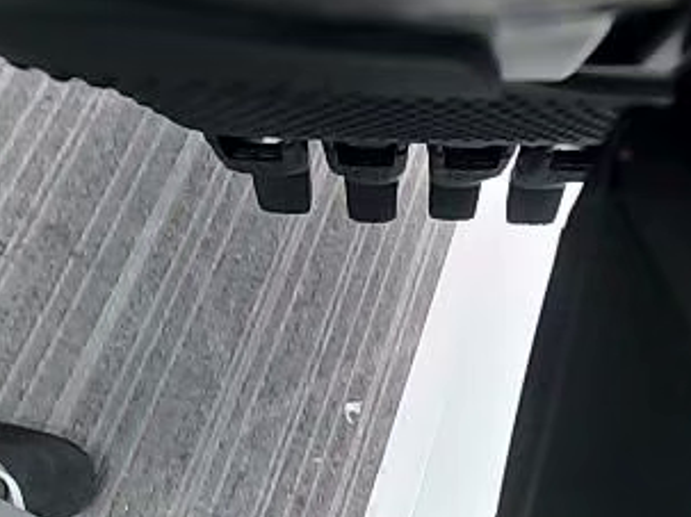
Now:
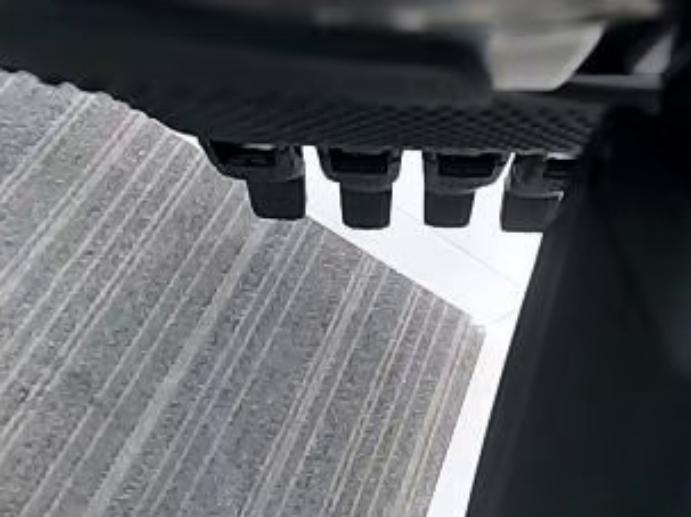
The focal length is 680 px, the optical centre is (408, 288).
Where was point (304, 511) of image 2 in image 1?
[295, 354]
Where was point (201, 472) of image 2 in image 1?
[190, 320]
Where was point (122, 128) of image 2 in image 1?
out of view
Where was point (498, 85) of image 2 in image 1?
on the gripper
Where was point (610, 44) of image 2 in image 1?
on the gripper
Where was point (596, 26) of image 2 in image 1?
on the gripper
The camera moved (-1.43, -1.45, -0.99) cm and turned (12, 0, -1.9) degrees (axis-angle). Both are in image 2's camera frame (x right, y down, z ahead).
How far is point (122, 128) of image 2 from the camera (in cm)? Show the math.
Match in image 1: out of view, so can't triangulate
Depth ≈ 66.3 cm
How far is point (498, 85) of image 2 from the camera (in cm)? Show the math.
Match in image 1: it moves with the camera, so can't triangulate
Depth ≈ 6.1 cm
